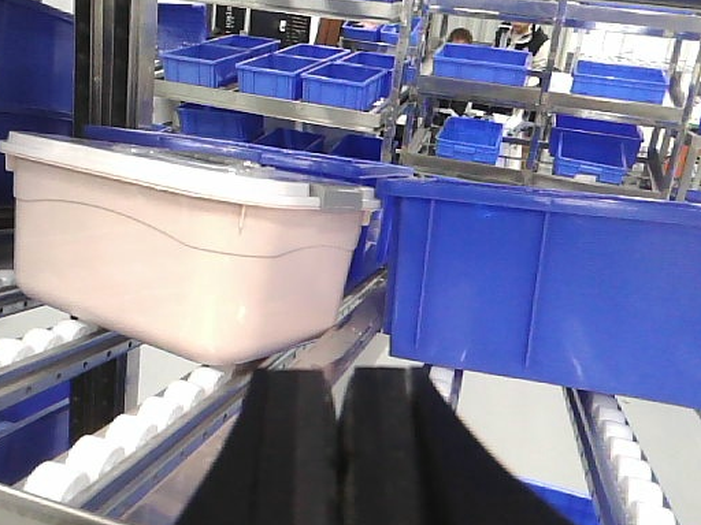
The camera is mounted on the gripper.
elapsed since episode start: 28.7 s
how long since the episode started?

It's been 28.7 s since the episode started.

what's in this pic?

A pale pink lidded container and a big blue bin sit on roller racks, with shelves of smaller blue bins behind and a blurry dark gripper at the bottom.

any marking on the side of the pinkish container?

Yes, a thin wavy line runs across its side.

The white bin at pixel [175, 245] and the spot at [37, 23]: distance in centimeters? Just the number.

56.5

